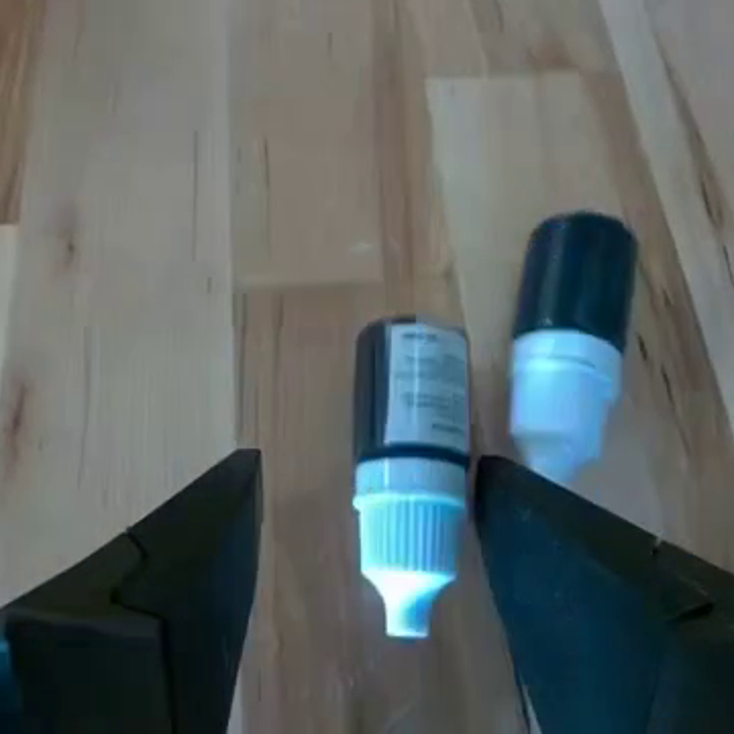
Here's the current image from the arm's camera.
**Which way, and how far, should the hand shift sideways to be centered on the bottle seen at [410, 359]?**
0.3 centimeters to the right.

